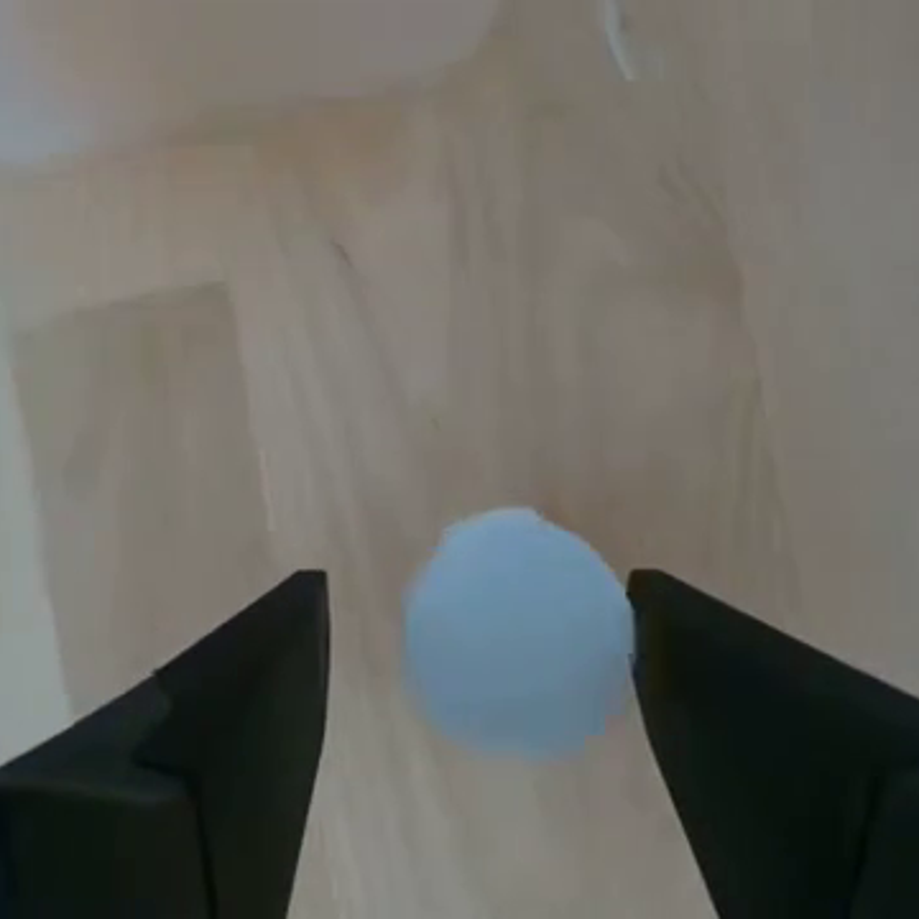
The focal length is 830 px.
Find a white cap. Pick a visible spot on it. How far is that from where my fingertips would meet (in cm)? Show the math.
Where the fingertips would meet: at (483, 613), depth ~ 11.0 cm
White cap: at (519, 631), depth ~ 9.4 cm
Ahead = object depth - fingertip depth = 9.4 - 11.0 = -1.6 cm
Right of the fingertips ~ 0.3 cm
Down from the fingertips ~ -0.1 cm
Distance = sqrt(ahead**2 + right**2 + down**2) = sqrt((-1.6)**2 + 0.3**2 + (-0.1)**2) = 1.6 cm
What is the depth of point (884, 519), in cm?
13.5
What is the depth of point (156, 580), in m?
0.156
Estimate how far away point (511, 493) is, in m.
0.145
